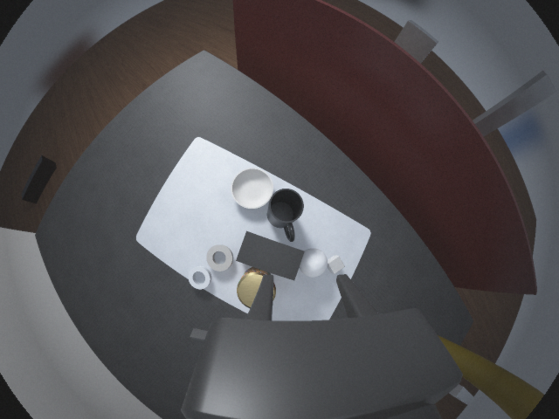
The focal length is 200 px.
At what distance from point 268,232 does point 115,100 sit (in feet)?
7.307

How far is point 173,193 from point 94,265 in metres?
0.358

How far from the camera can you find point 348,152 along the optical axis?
0.771 metres

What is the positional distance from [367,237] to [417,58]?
2.214m

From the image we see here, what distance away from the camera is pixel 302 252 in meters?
0.387

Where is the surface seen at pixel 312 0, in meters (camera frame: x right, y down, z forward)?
(0.087, -0.555, 0.321)

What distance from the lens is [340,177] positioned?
20.62 inches

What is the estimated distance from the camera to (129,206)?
0.454 metres

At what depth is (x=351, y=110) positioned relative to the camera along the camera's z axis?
0.586 m

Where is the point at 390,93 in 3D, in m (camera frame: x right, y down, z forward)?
(0.302, -0.313, 0.424)

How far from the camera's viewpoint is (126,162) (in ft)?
1.554

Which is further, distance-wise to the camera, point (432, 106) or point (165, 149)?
point (165, 149)

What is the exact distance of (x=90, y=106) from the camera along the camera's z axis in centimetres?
133.7

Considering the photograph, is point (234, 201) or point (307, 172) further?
point (307, 172)

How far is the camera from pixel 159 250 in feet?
1.456

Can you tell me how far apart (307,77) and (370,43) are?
292 millimetres
